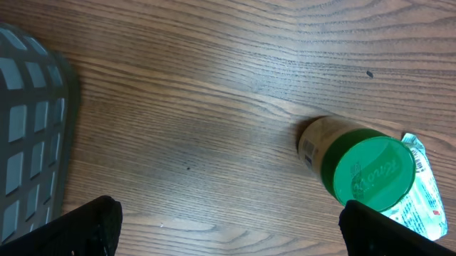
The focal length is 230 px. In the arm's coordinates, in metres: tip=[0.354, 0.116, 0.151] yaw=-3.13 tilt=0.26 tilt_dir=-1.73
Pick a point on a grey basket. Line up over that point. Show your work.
Grey basket: at (37, 77)
Where the gripper would land: (221, 130)
Error right in the picture ≈ -0.127 m
Error up in the picture ≈ 0.054 m
Picture right, in the arm's axes = (cos(yaw), sin(yaw)) = (cos(-3.13), sin(-3.13)) = (-1.000, -0.012)
Picture up, in the arm's axes = (-sin(yaw), cos(yaw)) = (0.012, -1.000)
Move = error right · picture right + error up · picture up = -0.127 · (-1.000, -0.012) + 0.054 · (0.012, -1.000) = (0.128, -0.052) m
Target = tip + move = (0.354, 0.116) + (0.128, -0.052) = (0.482, 0.064) m
Length of the move = √(0.128² + (-0.052)²) = 0.138 m
Lined up before the move (within 0.02 m)? 0.138 ≥ 0.02, so no
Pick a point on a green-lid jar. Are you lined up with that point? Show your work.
Green-lid jar: at (360, 161)
Where the gripper would land: (221, 130)
Error right in the picture ≈ 0.104 m
Error up in the picture ≈ -0.006 m
Picture right, in the arm's axes = (cos(yaw), sin(yaw)) = (cos(-3.13), sin(-3.13)) = (-1.000, -0.012)
Picture up, in the arm's axes = (-sin(yaw), cos(yaw)) = (0.012, -1.000)
Move = error right · picture right + error up · picture up = 0.104 · (-1.000, -0.012) + (-0.006) · (0.012, -1.000) = (-0.104, 0.005) m
Target = tip + move = (0.354, 0.116) + (-0.104, 0.005) = (0.250, 0.121) m
Length of the move = √((-0.104)² + 0.005²) = 0.104 m
Lined up (within 0.02 m)? 0.104 ≥ 0.02, so no
